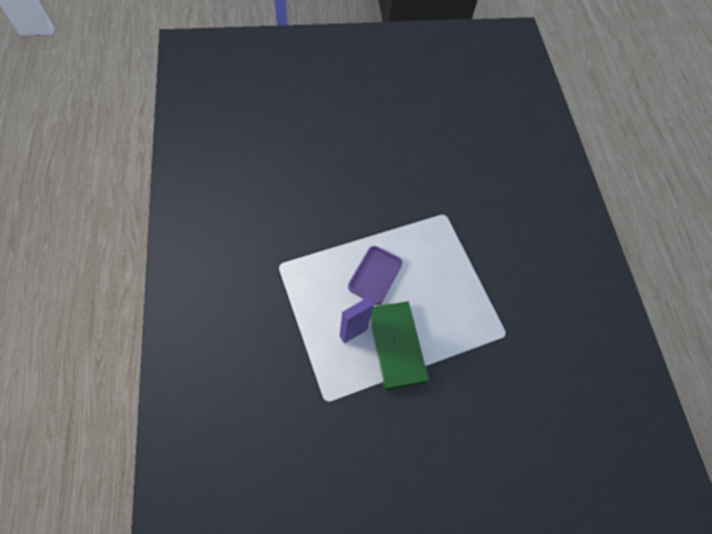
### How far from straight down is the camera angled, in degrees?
25

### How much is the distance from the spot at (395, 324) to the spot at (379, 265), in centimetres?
14

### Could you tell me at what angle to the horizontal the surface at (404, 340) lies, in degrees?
0

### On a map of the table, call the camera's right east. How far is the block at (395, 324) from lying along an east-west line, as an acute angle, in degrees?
79

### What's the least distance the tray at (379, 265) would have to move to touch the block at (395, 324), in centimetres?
1

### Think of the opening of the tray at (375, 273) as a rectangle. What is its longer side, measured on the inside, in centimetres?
11

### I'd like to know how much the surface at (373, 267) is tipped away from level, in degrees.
0

